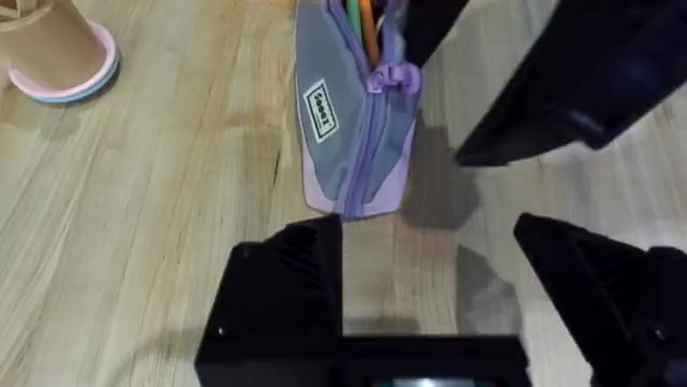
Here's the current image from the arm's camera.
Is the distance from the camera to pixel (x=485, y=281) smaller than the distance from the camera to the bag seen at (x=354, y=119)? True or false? false
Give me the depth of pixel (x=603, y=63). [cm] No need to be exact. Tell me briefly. The depth of pixel (x=603, y=63) is 13 centimetres.
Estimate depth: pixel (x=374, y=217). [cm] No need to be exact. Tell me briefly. Pixel (x=374, y=217) lies at roughly 29 centimetres from the camera.
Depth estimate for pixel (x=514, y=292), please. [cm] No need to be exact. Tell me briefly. Pixel (x=514, y=292) appears at a camera distance of 27 centimetres.
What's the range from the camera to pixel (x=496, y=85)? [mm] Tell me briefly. From where the picture was taken, pixel (x=496, y=85) is about 347 millimetres away.
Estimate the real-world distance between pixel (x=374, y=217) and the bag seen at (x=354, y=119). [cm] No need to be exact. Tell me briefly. The segment joining pixel (x=374, y=217) and the bag seen at (x=354, y=119) has a length of 8 centimetres.
